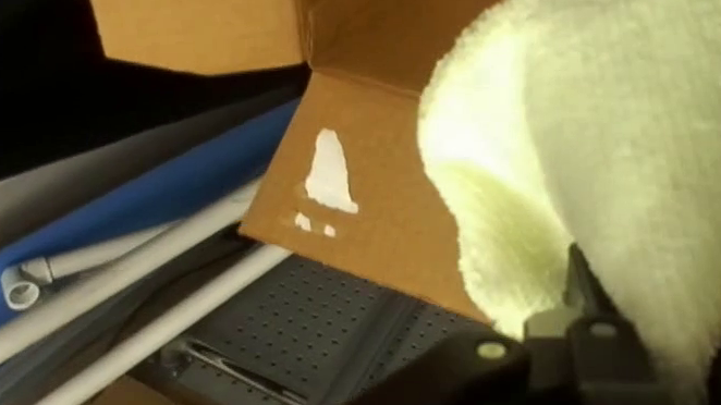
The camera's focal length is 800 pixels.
The spot at column 98, row 152 is at a depth of 128.6 cm.
The spot at column 492, row 88 has a depth from the camera of 16.2 cm.
Ranking the spot at column 351, row 394 and the spot at column 89, row 207 by depth, the farther comes out as the spot at column 89, row 207.
Measured from the camera, the closer of the spot at column 121, row 120 and the spot at column 182, row 283 is the spot at column 121, row 120.
